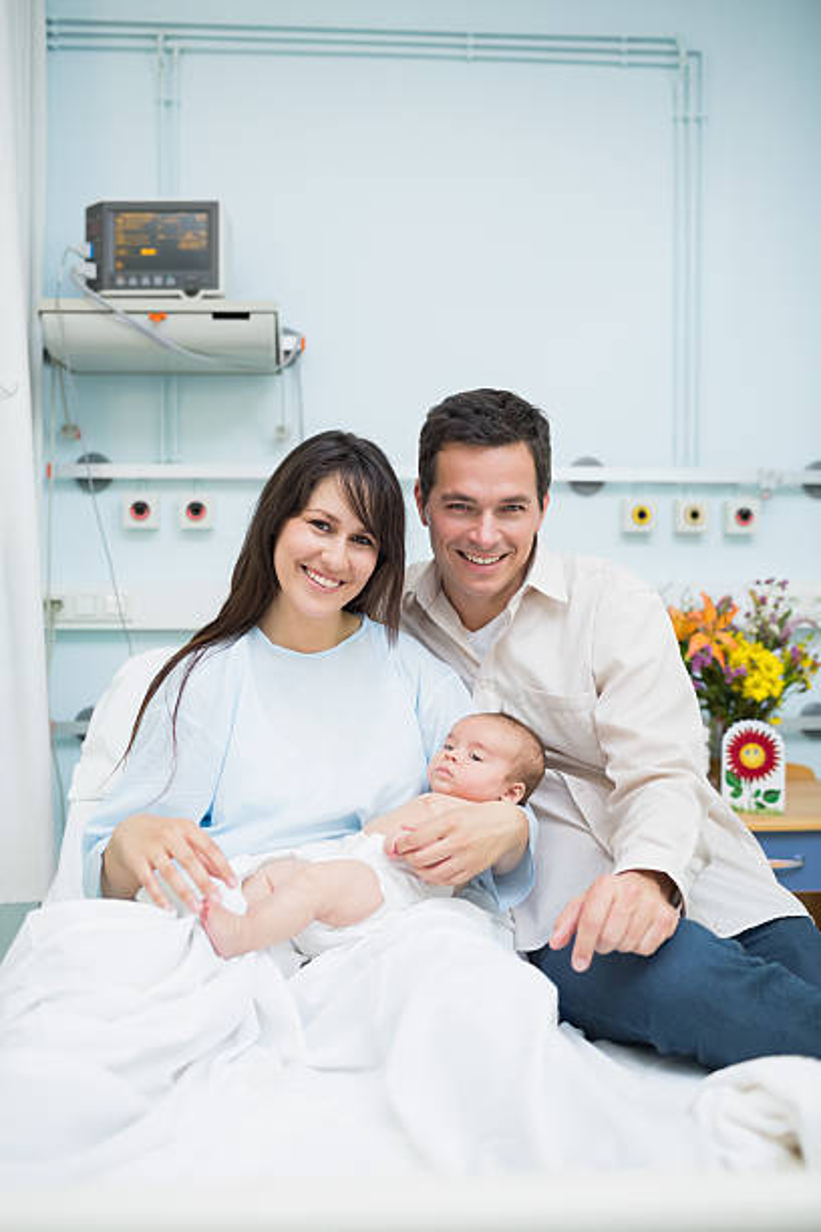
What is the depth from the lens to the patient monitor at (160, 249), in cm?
249.2
